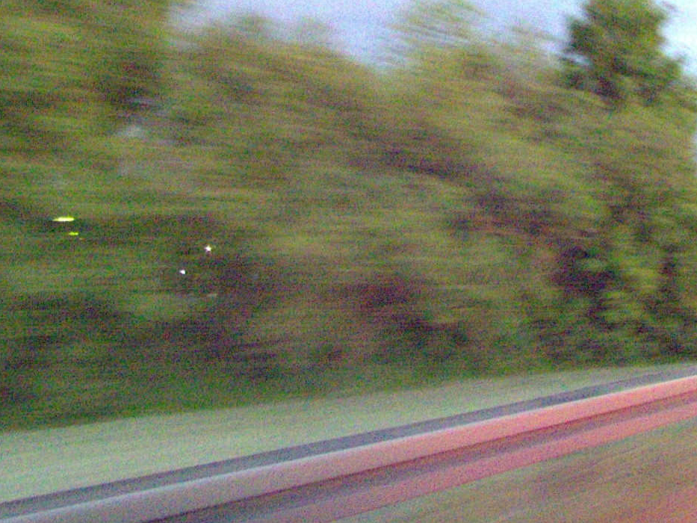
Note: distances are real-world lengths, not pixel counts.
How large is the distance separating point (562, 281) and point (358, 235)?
6.56 metres

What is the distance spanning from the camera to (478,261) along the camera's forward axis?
1181 cm

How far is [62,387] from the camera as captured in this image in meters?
11.2

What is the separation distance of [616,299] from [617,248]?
2841 millimetres

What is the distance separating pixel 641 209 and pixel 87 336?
12.2 m

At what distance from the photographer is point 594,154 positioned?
13.8m

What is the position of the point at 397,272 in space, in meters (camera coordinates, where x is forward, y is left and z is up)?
(11.88, -0.79, -0.16)

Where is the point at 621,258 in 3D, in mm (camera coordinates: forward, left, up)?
(14880, -5610, 73)

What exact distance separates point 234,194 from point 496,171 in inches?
182

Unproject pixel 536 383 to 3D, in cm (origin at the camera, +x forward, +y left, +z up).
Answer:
(1322, -339, -213)

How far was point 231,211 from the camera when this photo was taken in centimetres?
1116

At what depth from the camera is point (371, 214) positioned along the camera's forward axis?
37.1ft

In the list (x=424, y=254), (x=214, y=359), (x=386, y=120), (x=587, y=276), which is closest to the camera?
(x=424, y=254)

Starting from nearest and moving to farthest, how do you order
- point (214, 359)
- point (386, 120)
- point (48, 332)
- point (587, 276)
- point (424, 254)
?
point (424, 254) < point (48, 332) < point (386, 120) < point (214, 359) < point (587, 276)

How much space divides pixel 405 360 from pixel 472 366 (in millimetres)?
1510

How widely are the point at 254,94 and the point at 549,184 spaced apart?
16.8ft

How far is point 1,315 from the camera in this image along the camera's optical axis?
1048 centimetres

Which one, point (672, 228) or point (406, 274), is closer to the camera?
point (406, 274)

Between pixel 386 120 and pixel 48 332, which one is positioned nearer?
pixel 48 332

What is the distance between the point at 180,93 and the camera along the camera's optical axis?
12.6 m

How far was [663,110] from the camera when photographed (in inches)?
626

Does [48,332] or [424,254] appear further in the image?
[48,332]

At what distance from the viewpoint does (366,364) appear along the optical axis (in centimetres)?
1355
